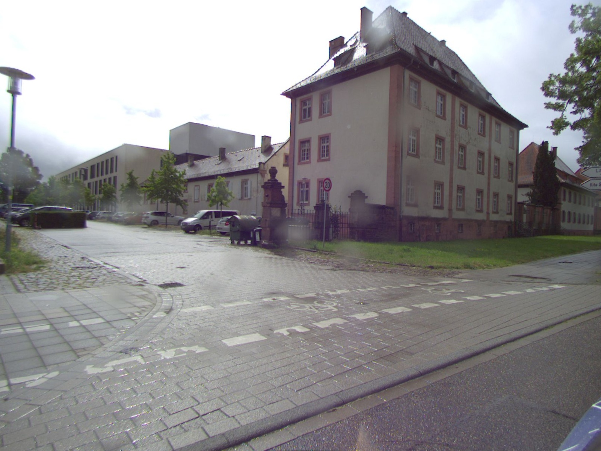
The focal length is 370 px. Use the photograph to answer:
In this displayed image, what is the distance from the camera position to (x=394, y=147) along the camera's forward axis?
2393 centimetres

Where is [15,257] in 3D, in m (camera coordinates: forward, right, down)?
(10.12, -7.64, 0.83)

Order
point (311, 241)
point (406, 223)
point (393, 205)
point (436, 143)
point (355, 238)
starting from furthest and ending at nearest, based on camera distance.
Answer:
point (436, 143) > point (406, 223) > point (393, 205) > point (355, 238) > point (311, 241)

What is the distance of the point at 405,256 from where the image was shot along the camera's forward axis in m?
13.8

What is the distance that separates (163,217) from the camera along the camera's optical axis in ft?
132

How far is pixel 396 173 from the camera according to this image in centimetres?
2395

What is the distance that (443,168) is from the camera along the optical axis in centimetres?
2810

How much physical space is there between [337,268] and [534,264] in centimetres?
770

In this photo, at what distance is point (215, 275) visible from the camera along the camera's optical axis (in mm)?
9129

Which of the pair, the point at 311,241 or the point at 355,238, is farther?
the point at 355,238

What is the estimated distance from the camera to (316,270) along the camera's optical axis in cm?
1075

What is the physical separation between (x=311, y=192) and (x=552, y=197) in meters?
37.5

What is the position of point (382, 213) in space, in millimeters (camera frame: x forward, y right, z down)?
(22780, 5029, -691)

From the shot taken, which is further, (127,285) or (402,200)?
(402,200)

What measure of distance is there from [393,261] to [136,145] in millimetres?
66793

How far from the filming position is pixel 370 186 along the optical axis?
999 inches

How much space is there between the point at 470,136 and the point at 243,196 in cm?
2150

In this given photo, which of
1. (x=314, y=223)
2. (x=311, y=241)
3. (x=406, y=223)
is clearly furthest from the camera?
(x=406, y=223)

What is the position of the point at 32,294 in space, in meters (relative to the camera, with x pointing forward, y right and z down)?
(6.55, -4.66, 1.15)

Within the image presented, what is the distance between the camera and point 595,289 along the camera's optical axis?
339 inches

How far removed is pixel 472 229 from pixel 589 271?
20512 mm

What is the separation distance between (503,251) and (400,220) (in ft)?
26.8
